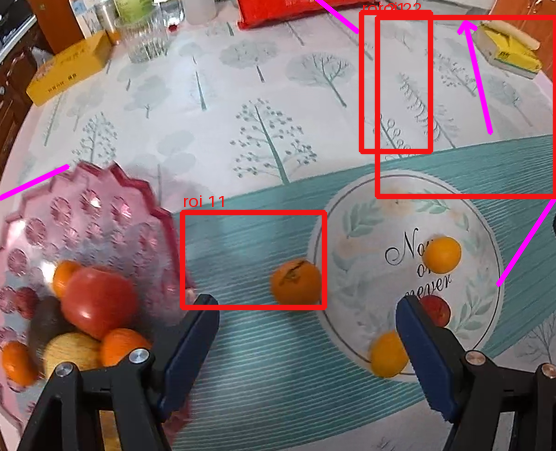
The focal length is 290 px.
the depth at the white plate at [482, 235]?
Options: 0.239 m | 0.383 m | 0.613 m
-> 0.239 m
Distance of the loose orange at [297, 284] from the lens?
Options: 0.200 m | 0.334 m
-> 0.200 m
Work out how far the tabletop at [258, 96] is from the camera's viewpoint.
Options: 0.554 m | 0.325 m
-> 0.325 m
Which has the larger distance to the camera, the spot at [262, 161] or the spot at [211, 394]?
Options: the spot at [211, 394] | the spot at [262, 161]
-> the spot at [262, 161]
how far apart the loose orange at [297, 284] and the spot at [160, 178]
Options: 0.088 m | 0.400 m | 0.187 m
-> 0.187 m
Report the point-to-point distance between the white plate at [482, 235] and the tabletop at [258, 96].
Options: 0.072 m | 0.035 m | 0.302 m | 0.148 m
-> 0.302 m
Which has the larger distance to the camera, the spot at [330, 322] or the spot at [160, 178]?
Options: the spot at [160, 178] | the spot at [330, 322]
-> the spot at [160, 178]
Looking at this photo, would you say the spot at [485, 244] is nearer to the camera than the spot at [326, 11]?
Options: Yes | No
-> Yes
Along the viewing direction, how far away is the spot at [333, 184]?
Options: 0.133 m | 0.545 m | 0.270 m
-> 0.270 m
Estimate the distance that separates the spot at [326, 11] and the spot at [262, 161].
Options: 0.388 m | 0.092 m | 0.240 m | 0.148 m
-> 0.388 m
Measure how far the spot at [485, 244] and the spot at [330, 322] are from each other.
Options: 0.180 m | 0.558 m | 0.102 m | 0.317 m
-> 0.180 m
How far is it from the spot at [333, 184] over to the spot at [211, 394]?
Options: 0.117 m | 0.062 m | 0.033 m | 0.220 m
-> 0.220 m
